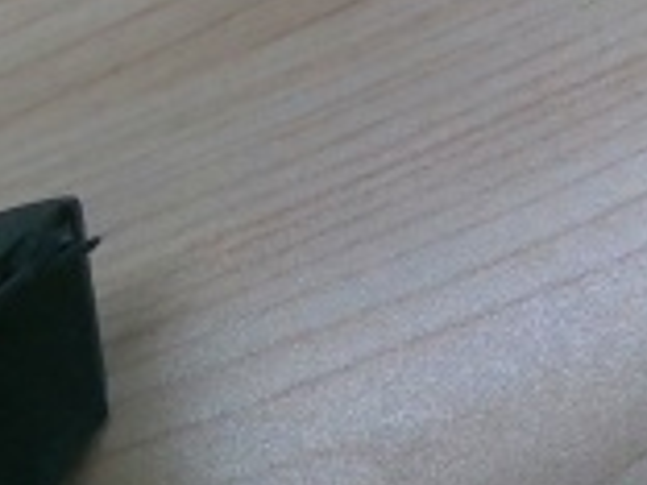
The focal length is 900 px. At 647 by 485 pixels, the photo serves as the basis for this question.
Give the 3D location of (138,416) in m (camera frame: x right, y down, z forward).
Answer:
(-0.019, 0.019, 0.102)

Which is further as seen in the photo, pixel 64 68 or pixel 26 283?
pixel 64 68

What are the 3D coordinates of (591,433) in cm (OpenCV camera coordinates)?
(2.9, 2.0, 9.4)

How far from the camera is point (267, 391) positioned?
10.1 cm

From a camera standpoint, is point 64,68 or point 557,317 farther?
point 64,68

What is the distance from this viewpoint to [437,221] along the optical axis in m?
0.106

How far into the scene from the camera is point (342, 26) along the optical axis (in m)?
0.118

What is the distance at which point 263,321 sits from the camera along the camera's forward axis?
0.104m

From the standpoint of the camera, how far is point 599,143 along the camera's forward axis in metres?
0.107

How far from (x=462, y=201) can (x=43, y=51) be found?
0.059m

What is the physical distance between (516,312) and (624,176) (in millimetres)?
22

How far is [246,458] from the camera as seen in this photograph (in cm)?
9.9

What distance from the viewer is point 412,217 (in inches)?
4.19

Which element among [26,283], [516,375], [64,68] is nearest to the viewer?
[26,283]

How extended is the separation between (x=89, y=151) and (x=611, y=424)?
70mm

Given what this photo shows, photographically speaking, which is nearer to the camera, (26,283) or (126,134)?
(26,283)

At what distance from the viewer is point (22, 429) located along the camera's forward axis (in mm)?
79

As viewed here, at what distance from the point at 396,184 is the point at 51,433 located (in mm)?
47

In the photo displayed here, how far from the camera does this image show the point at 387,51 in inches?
4.55

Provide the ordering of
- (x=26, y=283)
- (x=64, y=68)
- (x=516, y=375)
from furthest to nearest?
(x=64, y=68) → (x=516, y=375) → (x=26, y=283)

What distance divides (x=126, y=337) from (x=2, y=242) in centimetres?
2.9

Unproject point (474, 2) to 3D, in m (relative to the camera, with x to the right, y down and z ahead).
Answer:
(0.020, -0.032, 0.117)
